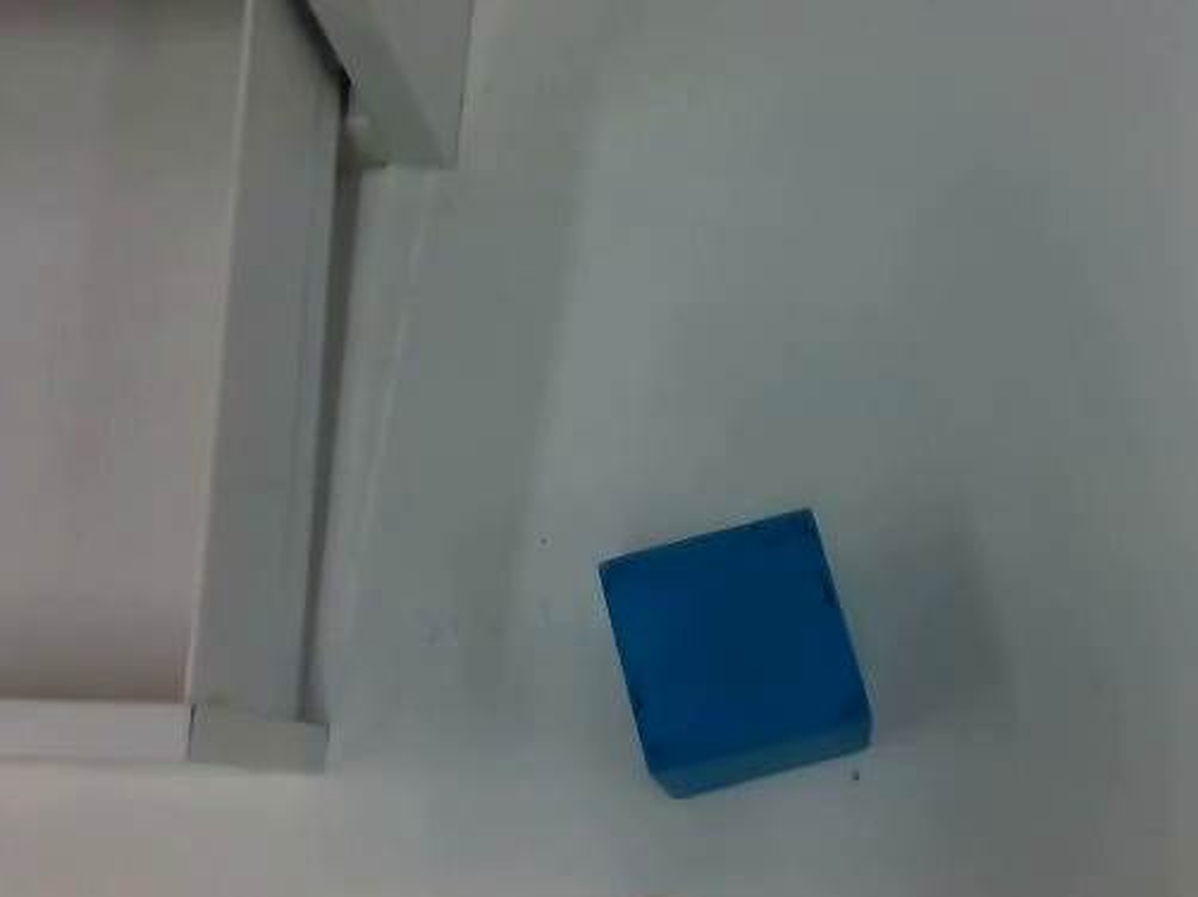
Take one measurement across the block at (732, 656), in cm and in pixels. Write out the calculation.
True size ≈ 4.9 cm
Edges: (626, 683), (848, 627)
Size in pixels = √((848 − 626)² + (683 − 627)²) = 229 px
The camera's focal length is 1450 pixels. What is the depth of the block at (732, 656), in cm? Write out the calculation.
Depth = focal length × true size / size in pixels = 1450 × 4.9 / 229 = 31.0 cm
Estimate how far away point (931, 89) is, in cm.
39.6
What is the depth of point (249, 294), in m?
0.324
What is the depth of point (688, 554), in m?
0.314
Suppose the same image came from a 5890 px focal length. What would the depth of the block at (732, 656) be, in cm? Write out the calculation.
Depth = focal length × true size / size in pixels = 5890 × 4.9 / 229 = 126.0 cm
